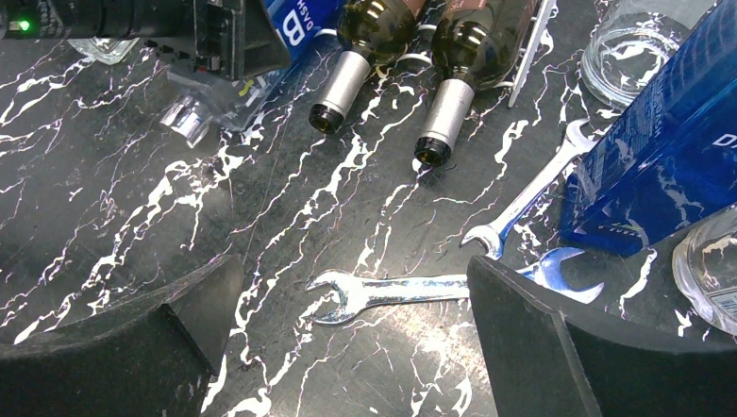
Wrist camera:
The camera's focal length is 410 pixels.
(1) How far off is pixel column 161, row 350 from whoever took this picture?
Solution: Pixel column 161, row 350 has a depth from the camera of 0.089 meters.
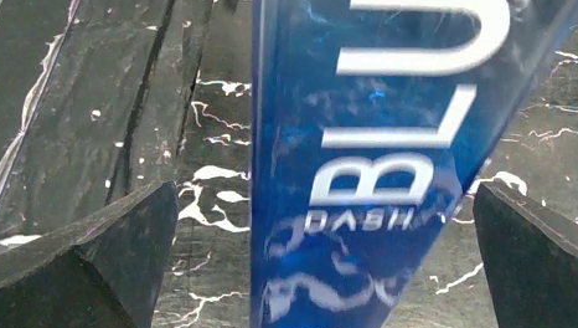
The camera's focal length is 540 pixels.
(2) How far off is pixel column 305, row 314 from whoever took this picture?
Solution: Pixel column 305, row 314 has a depth from the camera of 0.208 meters.
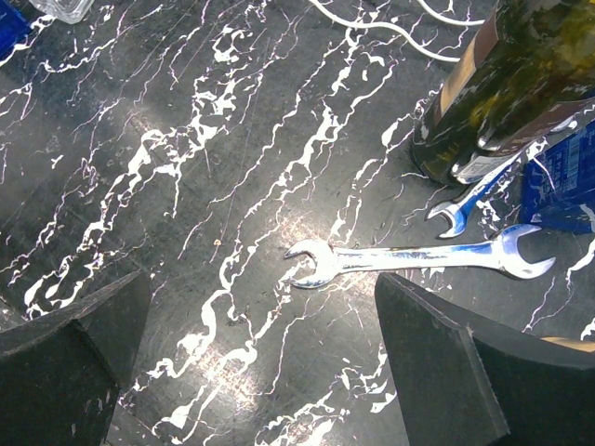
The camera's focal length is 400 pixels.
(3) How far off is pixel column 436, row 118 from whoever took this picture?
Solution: Pixel column 436, row 118 has a depth from the camera of 0.305 meters.
